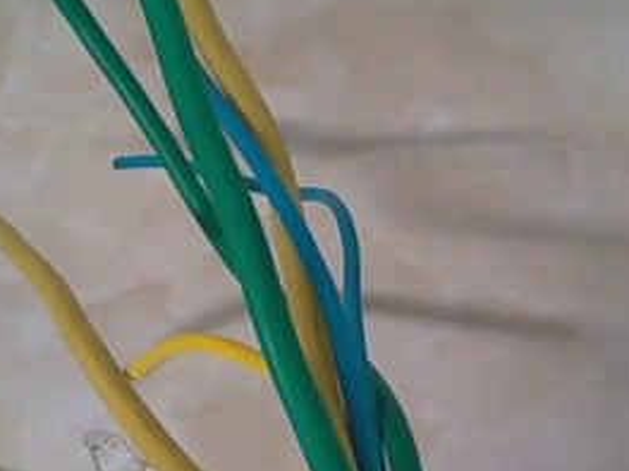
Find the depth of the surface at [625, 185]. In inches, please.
5.6 in
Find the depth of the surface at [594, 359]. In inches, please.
5.4 in
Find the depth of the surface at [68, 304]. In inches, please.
6.7 in
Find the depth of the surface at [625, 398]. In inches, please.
5.2 in
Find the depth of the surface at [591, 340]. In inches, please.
5.4 in
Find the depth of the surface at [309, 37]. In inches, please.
6.7 in
